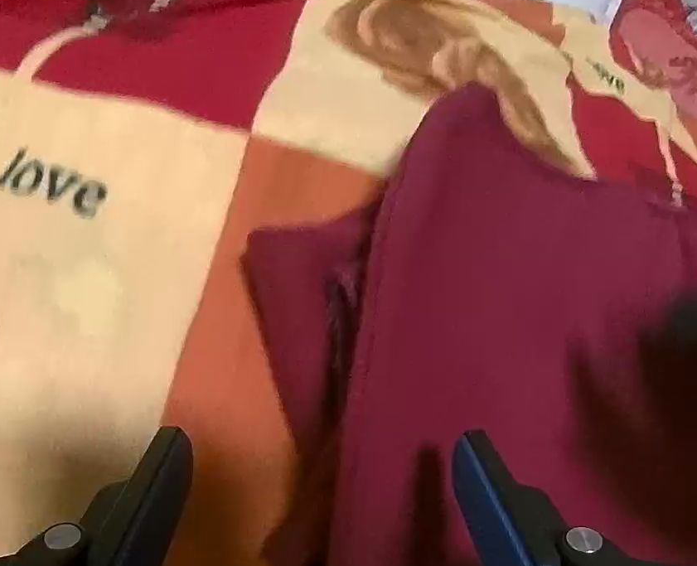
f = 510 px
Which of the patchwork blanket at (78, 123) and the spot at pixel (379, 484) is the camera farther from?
The more distant is the patchwork blanket at (78, 123).
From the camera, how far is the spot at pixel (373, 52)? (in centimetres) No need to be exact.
I'd say 31 cm.
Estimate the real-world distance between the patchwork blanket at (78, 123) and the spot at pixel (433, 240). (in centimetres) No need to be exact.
17 cm
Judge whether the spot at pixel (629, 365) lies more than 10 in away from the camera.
no
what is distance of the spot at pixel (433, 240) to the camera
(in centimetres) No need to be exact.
Its depth is about 18 cm.
